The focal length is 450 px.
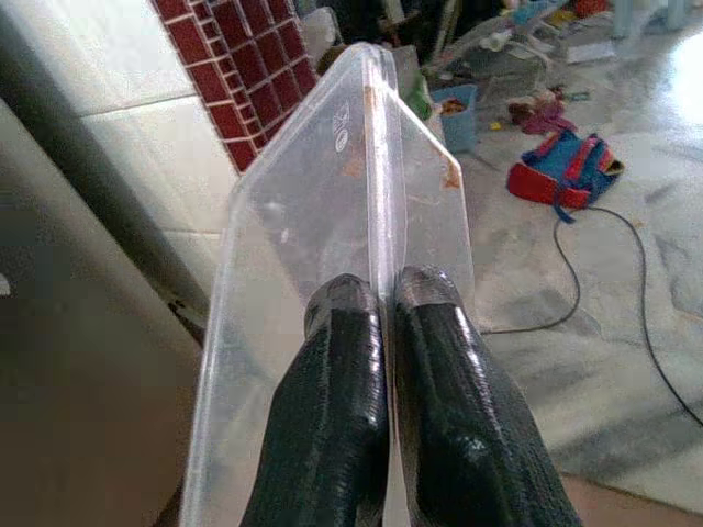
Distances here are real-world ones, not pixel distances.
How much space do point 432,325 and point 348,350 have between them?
0.048 feet

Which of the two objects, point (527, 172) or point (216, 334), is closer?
point (216, 334)

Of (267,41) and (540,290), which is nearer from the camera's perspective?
(267,41)

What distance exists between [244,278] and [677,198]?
1.20m

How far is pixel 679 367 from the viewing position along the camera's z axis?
2.563 ft

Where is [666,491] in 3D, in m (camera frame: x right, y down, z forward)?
(0.467, 0.345, 0.658)

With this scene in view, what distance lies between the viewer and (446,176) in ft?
0.57

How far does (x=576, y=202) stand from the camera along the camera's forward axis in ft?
3.69

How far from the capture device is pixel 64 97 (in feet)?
2.16

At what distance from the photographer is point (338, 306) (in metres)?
0.08

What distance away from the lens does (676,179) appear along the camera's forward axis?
3.612ft

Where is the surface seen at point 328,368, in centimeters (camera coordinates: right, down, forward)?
(-0.3, 1.6, 6.5)

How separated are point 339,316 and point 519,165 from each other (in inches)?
50.22

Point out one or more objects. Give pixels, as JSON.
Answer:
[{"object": "clear plastic container", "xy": [331, 209]}]

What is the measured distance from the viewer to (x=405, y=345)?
0.07 metres

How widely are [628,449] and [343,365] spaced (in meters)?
0.84

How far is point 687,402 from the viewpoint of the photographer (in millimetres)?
737

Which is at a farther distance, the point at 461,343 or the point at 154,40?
the point at 154,40
